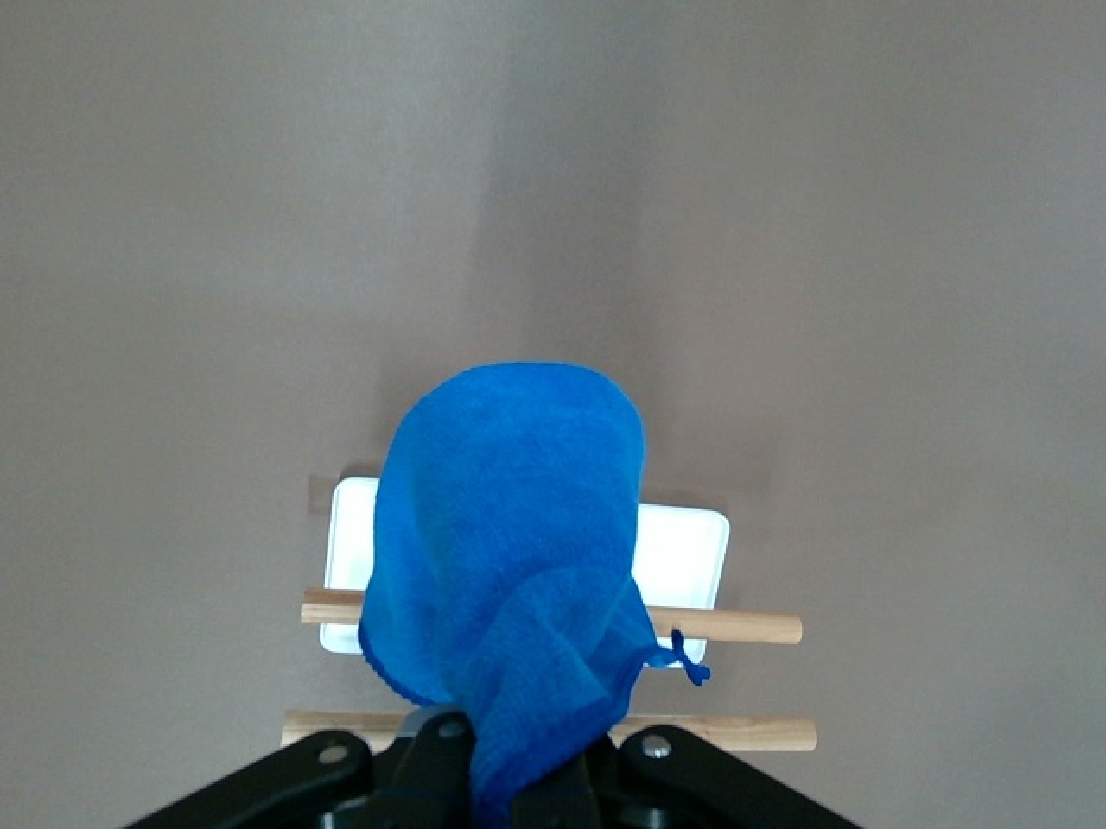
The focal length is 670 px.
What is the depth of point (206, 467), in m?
0.36
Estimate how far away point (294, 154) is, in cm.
34.3
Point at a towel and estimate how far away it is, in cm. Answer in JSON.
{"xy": [505, 613], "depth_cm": 13.5}
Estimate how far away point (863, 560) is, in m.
0.45
